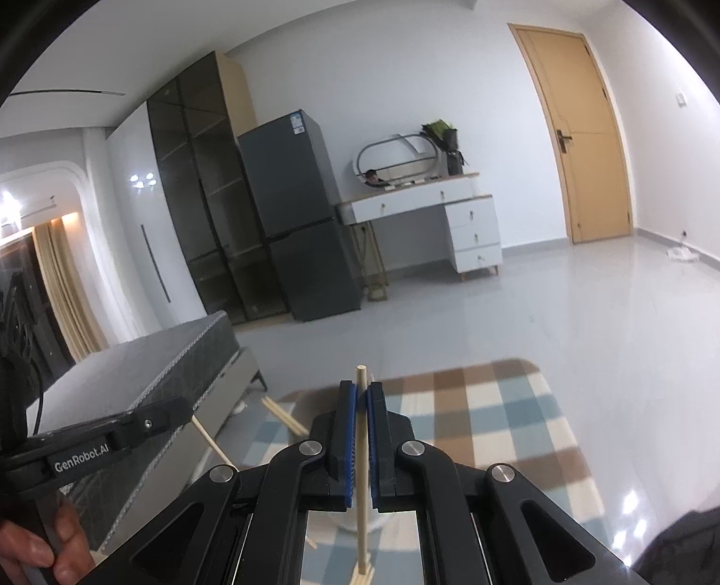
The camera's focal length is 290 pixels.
If I'm looking through this camera, how far away is point x=180, y=226 (metres)? A rough figure will do. -> 2.0
From this vantage point, how far off is point x=527, y=107 (metres)? A rough figure will do. -> 1.7
is point x=202, y=205 more distant from the lens than point x=382, y=497 -> yes
Estimate how far from the lens point x=217, y=95 is. (in metres) A rough figure will do. -> 1.6
Please give distance of point x=180, y=226 from point x=229, y=292. (in metres) A rough figure will do. -> 0.7
Point x=345, y=264: less than 0.8 m from camera? -> no
